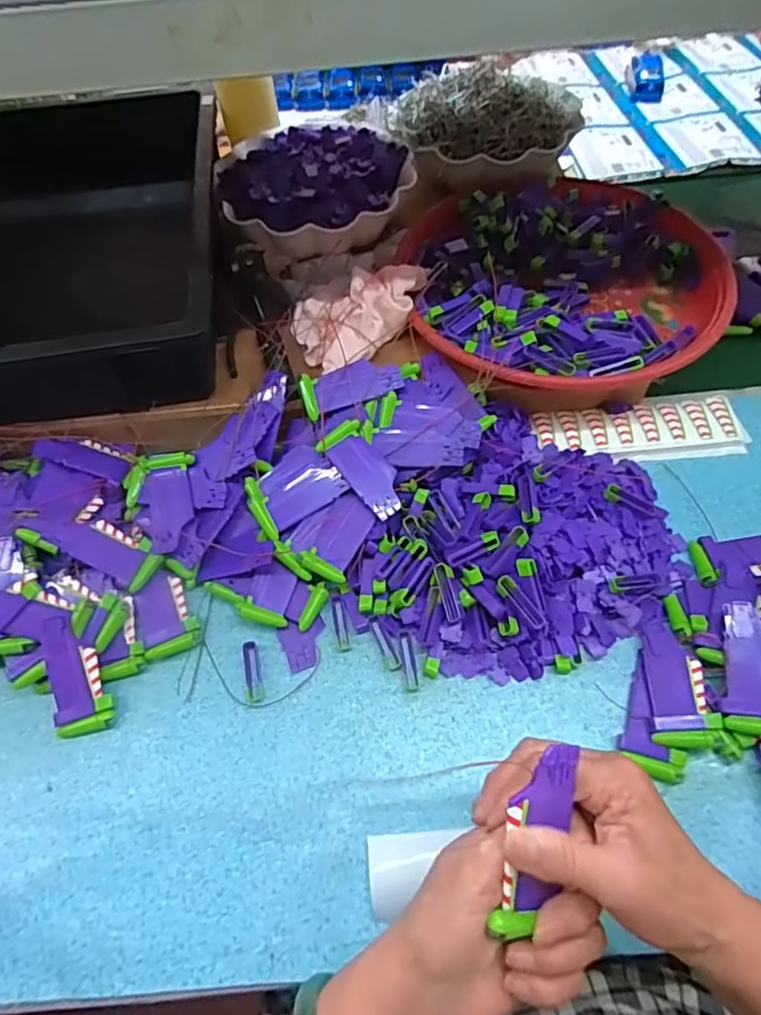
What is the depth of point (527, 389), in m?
0.528
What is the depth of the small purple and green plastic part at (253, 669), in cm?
44.9
